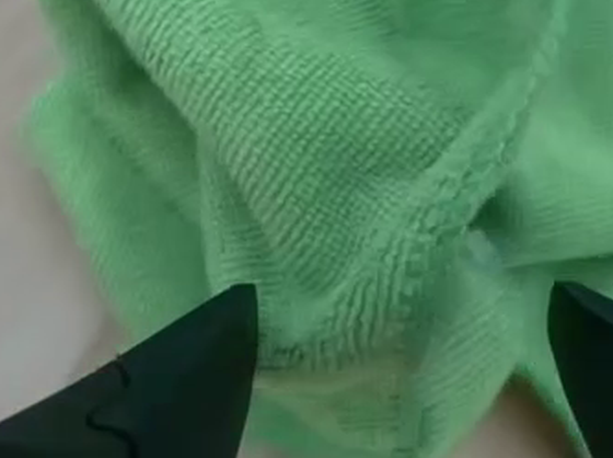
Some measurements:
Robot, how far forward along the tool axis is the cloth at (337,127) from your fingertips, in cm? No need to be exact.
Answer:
2
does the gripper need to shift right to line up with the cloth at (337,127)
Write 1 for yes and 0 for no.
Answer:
0
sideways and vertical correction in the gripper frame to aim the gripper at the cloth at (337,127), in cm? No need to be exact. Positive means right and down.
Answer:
[-1, -3]
